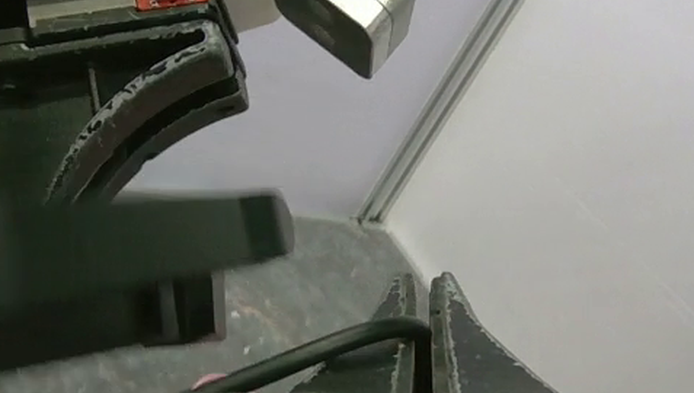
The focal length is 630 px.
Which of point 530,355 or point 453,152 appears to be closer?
point 530,355

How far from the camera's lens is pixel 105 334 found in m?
0.110

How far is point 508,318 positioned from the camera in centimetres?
80.4

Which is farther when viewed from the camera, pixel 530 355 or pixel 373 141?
pixel 373 141

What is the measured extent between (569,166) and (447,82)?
24.2 cm

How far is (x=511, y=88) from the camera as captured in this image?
86.0 cm

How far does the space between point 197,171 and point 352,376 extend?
31.45 inches

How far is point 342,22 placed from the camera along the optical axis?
18.9cm

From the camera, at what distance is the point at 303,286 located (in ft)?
2.475

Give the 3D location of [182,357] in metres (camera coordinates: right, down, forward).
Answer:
(-0.143, 0.143, 0.578)

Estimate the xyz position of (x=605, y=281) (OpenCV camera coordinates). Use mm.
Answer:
(305, 100, 705)

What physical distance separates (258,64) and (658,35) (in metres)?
0.483

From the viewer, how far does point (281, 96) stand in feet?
2.749

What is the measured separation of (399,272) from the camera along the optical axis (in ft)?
2.922

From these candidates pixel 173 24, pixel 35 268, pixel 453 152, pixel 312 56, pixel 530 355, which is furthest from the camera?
pixel 453 152

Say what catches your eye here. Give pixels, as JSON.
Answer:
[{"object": "thin black cable", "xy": [306, 358]}]

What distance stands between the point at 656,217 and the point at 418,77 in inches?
15.48

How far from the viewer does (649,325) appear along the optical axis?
2.157ft
